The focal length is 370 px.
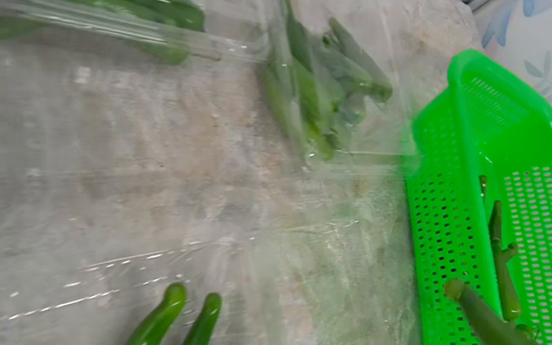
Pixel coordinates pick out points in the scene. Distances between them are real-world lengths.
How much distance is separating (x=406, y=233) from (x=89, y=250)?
26.9 cm

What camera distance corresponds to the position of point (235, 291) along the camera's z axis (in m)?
0.255

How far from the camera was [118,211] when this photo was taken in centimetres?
23.4

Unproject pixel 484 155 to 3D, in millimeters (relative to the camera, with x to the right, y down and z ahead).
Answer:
(293, -22, 482)

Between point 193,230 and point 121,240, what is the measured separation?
1.61 inches

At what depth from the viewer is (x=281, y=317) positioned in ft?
0.874

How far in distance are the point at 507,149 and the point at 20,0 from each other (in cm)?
51.5

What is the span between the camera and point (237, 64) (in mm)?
306

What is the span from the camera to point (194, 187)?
0.260m

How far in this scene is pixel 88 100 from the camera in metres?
0.243

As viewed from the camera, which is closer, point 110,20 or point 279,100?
point 110,20

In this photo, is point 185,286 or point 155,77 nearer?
point 185,286

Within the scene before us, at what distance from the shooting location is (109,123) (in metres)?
0.245

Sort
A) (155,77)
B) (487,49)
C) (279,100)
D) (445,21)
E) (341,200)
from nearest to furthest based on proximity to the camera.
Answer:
(155,77) → (279,100) → (341,200) → (445,21) → (487,49)

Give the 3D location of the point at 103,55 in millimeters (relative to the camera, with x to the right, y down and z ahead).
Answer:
(-104, -69, 254)

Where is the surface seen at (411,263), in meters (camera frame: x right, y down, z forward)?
(0.135, 0.084, 0.351)

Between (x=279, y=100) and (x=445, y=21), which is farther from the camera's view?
(x=445, y=21)

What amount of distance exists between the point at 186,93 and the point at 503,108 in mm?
360

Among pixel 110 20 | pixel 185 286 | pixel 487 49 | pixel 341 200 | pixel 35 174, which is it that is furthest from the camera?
pixel 487 49

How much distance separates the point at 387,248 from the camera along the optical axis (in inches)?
13.36

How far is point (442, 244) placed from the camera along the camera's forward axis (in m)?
0.310

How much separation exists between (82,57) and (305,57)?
146 mm

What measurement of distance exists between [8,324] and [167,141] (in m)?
0.119
